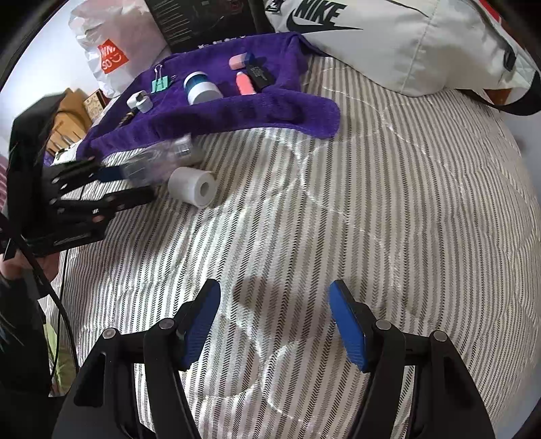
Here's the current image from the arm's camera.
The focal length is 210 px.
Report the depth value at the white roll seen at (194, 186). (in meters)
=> 0.141
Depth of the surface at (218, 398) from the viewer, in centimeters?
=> 11.1
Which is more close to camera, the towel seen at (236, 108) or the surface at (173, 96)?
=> towel seen at (236, 108)
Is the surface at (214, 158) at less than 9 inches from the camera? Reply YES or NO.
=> YES.
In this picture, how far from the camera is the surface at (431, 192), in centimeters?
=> 13.4
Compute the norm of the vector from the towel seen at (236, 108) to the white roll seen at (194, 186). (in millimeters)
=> 83
